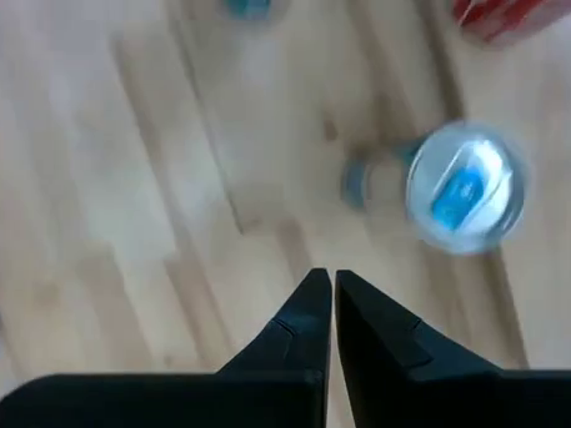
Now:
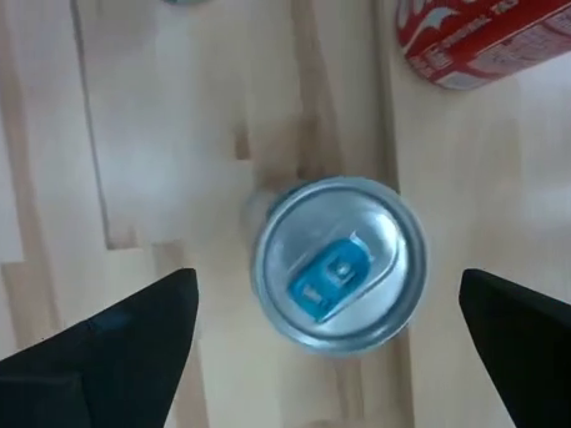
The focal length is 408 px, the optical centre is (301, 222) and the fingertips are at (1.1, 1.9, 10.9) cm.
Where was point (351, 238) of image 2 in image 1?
[467, 168]
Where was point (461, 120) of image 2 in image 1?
[516, 68]
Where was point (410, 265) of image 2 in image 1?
[514, 176]
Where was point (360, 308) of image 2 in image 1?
[485, 213]
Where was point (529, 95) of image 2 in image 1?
[568, 35]
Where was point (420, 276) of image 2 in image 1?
[523, 182]
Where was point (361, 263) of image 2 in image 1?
[478, 182]
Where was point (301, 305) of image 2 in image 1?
[444, 219]
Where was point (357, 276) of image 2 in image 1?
[478, 191]
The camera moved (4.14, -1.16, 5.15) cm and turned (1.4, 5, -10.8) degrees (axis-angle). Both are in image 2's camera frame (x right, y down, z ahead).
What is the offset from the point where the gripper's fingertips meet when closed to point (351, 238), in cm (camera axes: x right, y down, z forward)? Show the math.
In image 1: (467, 168)
Lens distortion: small
Corrected for the turn = (467, 168) rotated by (-1.4, -5, 10.8) degrees = (433, 207)
Disparity in x = 433 - 351 = 82 px
Pixels from centre = 433 - 301 = 132 px
Depth = (focal length * move right - pixels from centre * move ahead) / disparity = (408 * 4.14 - 132 * 5.15) / 82 = (1689.12 - 679.8) / 82 = 1009.32 / 82 = 12.3 cm
Right of the camera = (x - centre x) * depth / focal length = (351 - 301) * 12.3 / 408 = 1.5 cm
Down from the camera = (y - centre y) * depth / focal length = (238 - 222) * 12.3 / 408 = 0.5 cm
From the fingertips = (right, down, depth) - fingertips = (1.5, 0.5, 12.3) - (1.1, 1.9, 10.9) = (0.4, -1.4, 1.4) cm
Between the fingers? no
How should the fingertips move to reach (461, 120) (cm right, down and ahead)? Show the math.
In image 1: (516, 68)
Lens distortion: small
Corrected for the turn = (516, 68) rotated by (-1.4, -5, 10.8) degrees = (494, 123)
Disparity in x = 494 - 461 = 33 px
Pixels from centre = 494 - 301 = 193 px
Depth = (focal length * move right - pixels from centre * move ahead) / disparity = (408 * 4.14 - 193 * 5.15) / 33 = (1689.12 - 993.95) / 33 = 695.17 / 33 = 21.1 cm
Right of the camera = (x - centre x) * depth / focal length = (461 - 301) * 21.1 / 408 = 8.3 cm
Down from the camera = (y - centre y) * depth / focal length = (120 - 222) * 21.1 / 408 = -5.3 cm
From the fingertips = (right, down, depth) - fingertips = (8.3, -5.3, 21.1) - (1.1, 1.9, 10.9) = (7.2, -7.2, 10.2) cm
Between the fingers? no
